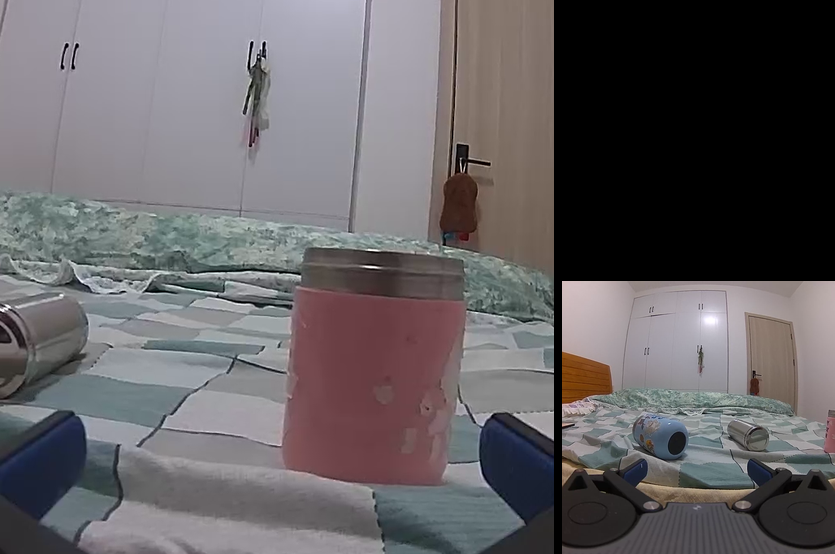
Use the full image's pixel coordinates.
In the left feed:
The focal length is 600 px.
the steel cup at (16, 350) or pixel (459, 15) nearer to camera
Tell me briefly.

The steel cup at (16, 350) is in front.

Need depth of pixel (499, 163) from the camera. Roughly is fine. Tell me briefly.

It's roughly 2.3m from the lens.

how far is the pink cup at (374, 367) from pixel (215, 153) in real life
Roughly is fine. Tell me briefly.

They're about 2.3m apart.

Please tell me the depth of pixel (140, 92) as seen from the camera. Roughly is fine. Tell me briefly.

Somewhere near 2.5m.

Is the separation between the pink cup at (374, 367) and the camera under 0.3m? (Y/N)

Y

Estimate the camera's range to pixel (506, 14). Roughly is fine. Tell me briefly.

2.3m or so.

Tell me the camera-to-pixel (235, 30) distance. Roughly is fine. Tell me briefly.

Looks like 2.4m.

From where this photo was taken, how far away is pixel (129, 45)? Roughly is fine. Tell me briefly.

It's roughly 2.5m from the lens.

